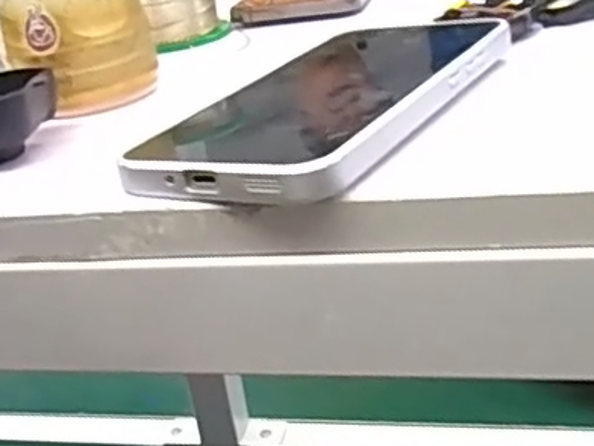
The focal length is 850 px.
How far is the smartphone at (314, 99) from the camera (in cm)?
29.8
